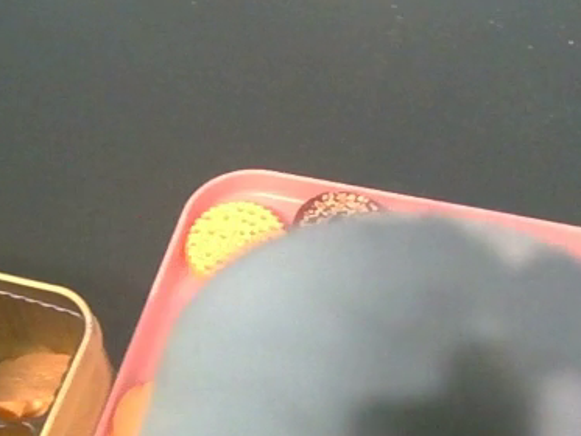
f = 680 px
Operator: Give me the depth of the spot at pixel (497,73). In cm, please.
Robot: about 40.4 centimetres
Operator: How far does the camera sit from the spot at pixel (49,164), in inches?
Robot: about 13.6 inches
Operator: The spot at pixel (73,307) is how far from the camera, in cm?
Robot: about 23.4 centimetres
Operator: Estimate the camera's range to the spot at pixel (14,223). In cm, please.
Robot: about 32.0 centimetres
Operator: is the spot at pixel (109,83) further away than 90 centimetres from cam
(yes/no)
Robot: no
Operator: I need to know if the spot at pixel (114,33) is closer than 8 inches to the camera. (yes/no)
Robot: no
